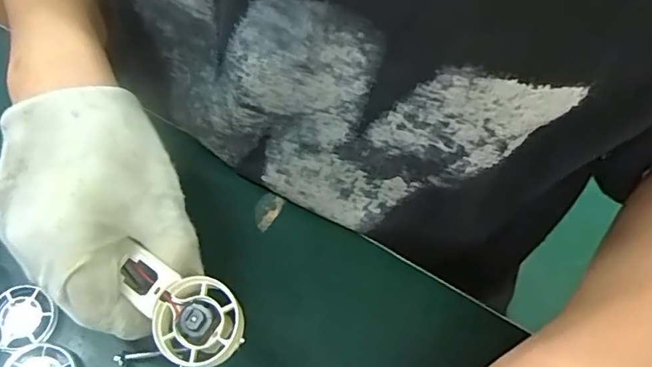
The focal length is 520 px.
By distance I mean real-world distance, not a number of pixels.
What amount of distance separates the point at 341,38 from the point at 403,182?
0.337ft

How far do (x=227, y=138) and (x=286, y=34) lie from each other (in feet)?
0.326

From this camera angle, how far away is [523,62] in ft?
0.700

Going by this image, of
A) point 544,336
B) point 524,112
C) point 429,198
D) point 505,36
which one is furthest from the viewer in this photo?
point 429,198

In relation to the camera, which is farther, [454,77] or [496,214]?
[496,214]

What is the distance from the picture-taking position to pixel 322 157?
0.306 m

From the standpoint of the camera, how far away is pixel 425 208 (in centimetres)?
31.1

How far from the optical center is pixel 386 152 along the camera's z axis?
29.2 cm

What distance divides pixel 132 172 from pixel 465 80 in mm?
148

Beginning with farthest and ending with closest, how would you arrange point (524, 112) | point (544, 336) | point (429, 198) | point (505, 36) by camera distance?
point (429, 198), point (544, 336), point (524, 112), point (505, 36)

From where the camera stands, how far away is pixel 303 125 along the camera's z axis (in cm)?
29.5

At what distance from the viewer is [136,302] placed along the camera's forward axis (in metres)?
0.226

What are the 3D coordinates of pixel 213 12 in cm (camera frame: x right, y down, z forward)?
(-5.5, -8.3, 25.3)

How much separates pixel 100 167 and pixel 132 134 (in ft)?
0.088

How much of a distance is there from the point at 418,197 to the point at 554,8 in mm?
132

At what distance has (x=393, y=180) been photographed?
1.010 feet

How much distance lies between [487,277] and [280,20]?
275 millimetres

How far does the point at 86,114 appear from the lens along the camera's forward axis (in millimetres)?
224

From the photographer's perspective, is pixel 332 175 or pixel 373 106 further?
pixel 332 175

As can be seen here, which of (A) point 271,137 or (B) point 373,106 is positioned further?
(A) point 271,137

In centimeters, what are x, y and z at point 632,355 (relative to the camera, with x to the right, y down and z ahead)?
(13.5, 7.7, 25.3)

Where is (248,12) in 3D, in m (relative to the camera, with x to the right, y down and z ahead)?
(-0.036, -0.077, 0.235)

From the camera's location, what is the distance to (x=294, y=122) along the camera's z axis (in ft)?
0.965
